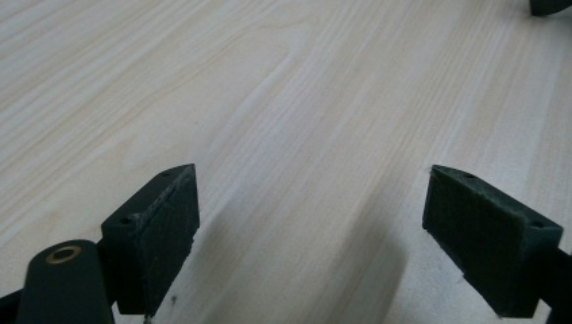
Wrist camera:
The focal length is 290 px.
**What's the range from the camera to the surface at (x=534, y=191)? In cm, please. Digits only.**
12.2

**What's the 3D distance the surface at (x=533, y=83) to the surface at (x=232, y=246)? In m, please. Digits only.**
0.168

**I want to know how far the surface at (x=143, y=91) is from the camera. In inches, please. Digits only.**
5.5

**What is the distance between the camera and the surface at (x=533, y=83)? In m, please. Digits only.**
0.148

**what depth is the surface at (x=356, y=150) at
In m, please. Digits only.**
0.129

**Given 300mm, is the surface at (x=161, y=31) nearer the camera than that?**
Yep.

